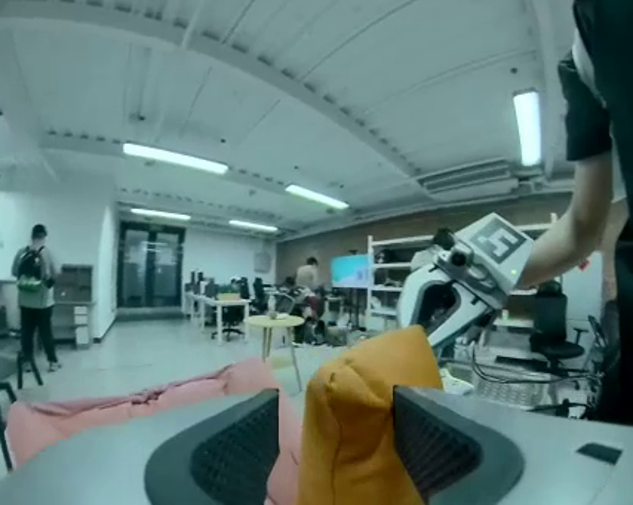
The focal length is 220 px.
Q1. Determine the distance from the point at x=489, y=163 to the point at x=297, y=353.
[A] 2.73m
[B] 4.02m
A1. B

Q2. Check whether the distance from the camera to the point at x=489, y=163 is below 5m.
[A] No
[B] Yes
A2. B

Q3. What distance is the point at x=449, y=119 from the camera at?
[A] 4.39m
[B] 1.03m
[C] 2.13m
[D] 9.07m
A3. C

Q4. What is the Euclidean distance between the point at x=449, y=119 and the point at x=248, y=77?
[A] 1.03m
[B] 0.51m
[C] 2.11m
A4. C

